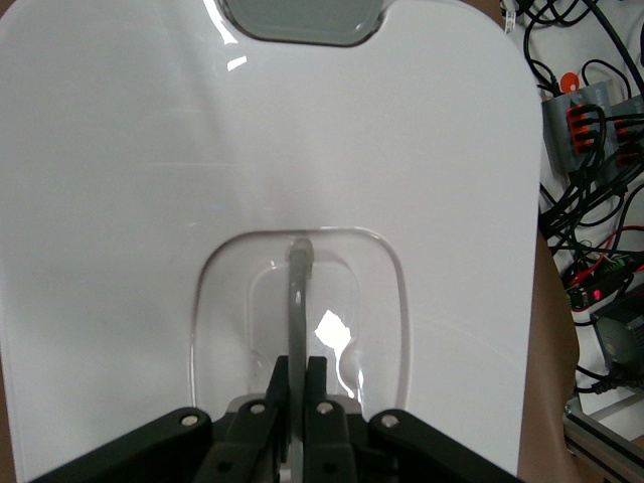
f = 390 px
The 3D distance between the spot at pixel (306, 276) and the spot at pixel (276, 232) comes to 2.2 centimetres.
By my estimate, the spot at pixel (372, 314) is 17.3 centimetres from the camera.
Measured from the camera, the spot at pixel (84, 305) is 14.9 centimetres away.
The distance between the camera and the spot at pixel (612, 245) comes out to 52.7 centimetres.
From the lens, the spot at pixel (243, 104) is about 14.8 centimetres away.
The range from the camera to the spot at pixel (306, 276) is 15.5 centimetres.
